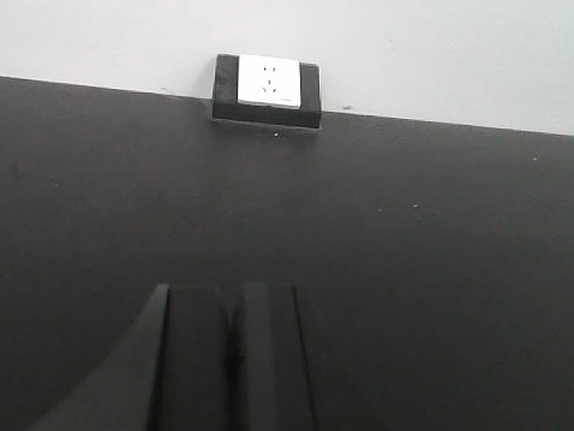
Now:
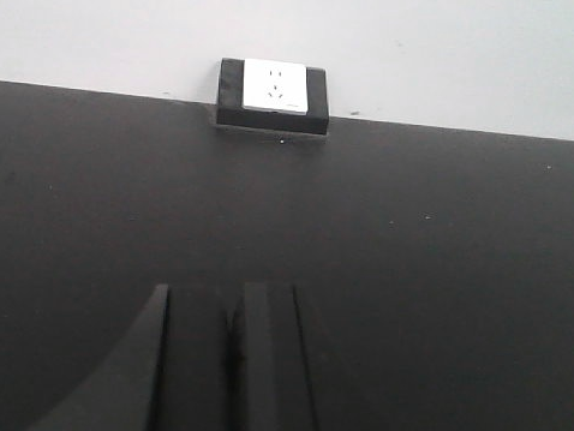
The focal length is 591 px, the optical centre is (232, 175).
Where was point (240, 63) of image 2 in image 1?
[235, 58]
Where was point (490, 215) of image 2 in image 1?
[476, 204]
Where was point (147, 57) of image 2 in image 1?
[144, 53]
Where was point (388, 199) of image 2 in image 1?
[378, 189]
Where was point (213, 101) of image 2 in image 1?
[209, 96]
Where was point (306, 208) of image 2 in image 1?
[299, 197]
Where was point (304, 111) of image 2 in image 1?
[297, 105]
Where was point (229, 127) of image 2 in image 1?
[225, 121]
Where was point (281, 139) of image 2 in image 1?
[275, 133]
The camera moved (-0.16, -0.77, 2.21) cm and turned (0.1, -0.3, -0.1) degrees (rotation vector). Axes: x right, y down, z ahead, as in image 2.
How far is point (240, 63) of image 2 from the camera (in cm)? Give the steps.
Match in image 1: (235, 58)
Lens distortion: small
Without the rotation = (235, 58) rotated by (-0.1, 0.3, 0.1) degrees = (238, 59)
Shift in y = 59 - 63 = -4 px, too small to triangulate
Depth by eye ≈ 80.2 cm
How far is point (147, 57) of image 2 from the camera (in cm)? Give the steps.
Match in image 1: (144, 53)
Lens distortion: small
Without the rotation = (144, 53) rotated by (-0.1, 0.3, 0.1) degrees = (147, 54)
Shift in y = 54 - 57 = -3 px, too small to triangulate
Depth by eye ≈ 81.5 cm
